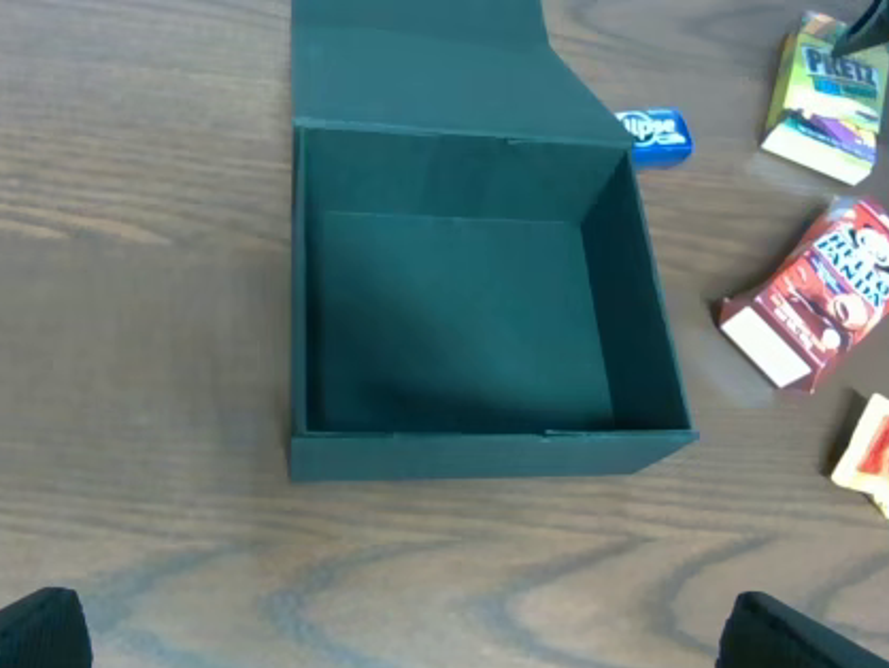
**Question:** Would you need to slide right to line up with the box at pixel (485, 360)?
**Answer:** yes

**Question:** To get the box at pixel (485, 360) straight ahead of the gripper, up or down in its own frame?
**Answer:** Move the gripper down.

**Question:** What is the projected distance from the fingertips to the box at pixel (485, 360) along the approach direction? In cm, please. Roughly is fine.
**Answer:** The box at pixel (485, 360) is 32 centimetres ahead.

